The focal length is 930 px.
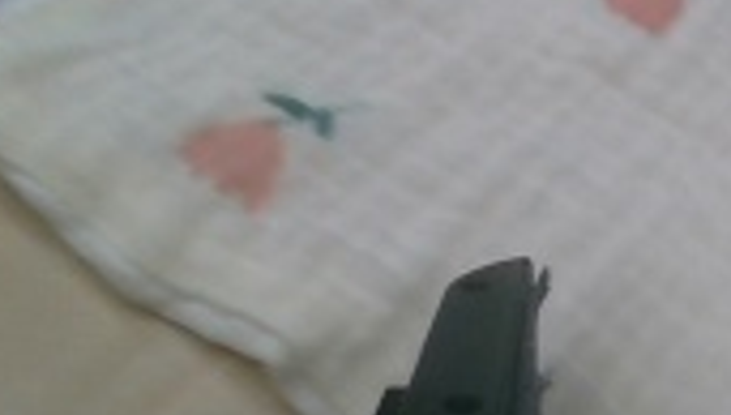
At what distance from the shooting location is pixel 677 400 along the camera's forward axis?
12.7cm

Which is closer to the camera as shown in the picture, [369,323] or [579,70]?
[369,323]

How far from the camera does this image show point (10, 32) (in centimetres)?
17.1

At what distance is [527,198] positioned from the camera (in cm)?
14.9

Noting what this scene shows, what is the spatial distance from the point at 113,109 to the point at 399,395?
0.089 meters

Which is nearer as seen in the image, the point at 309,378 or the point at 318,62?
the point at 309,378

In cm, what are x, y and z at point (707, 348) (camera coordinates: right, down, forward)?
(5.1, 2.1, 13.2)

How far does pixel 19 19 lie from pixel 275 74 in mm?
43

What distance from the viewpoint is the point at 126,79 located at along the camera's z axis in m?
0.164

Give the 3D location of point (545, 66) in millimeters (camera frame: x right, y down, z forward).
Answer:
(32, -25, 166)

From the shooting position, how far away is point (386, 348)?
0.134 meters

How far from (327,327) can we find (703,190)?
6.6cm

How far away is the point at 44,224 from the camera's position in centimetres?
14.8

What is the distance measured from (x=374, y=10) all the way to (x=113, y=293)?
2.70 inches

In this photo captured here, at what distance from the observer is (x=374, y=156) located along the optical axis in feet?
0.506

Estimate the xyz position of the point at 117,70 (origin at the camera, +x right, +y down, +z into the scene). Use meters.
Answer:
(-0.039, -0.022, 0.166)

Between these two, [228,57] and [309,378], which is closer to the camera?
[309,378]

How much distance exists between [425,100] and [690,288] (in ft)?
0.180

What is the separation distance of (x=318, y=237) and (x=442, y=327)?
2.32 inches

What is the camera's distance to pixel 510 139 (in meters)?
0.156

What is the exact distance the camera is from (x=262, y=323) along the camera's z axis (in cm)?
13.7
